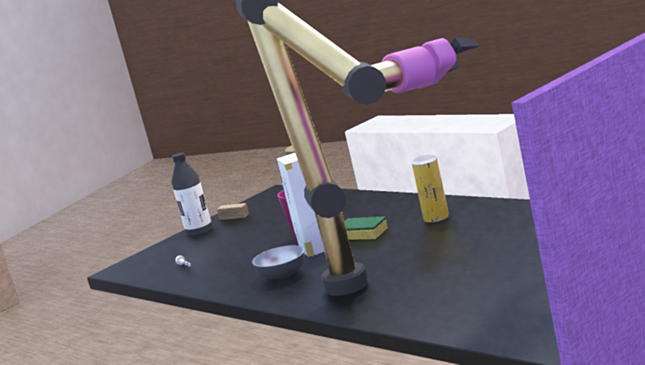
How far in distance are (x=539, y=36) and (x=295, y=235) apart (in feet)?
12.48

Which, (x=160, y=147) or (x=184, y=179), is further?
(x=160, y=147)

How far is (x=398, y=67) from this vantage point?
1748mm

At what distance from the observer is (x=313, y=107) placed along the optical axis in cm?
656.0

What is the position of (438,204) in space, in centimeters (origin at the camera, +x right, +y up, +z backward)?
(23.6, -4.6, -214.2)

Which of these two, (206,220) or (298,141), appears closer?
(298,141)

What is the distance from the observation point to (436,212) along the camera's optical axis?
214.5 centimetres

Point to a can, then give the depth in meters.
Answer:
[430, 188], 2.131 meters

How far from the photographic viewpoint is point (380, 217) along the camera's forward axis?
2.18 meters

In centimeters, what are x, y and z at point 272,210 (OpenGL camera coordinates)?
(-11.9, -6.6, -251.7)

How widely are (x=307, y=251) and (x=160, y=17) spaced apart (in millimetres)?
5002

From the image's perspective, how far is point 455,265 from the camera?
6.277 ft

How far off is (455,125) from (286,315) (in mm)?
1792

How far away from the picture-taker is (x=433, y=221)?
2151 millimetres

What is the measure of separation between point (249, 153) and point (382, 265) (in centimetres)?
487.1

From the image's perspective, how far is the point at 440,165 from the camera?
3567 millimetres

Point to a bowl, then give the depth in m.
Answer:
(279, 261), 2.109 m

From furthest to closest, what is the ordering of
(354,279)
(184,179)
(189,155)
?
(189,155) → (184,179) → (354,279)

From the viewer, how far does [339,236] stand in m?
1.88
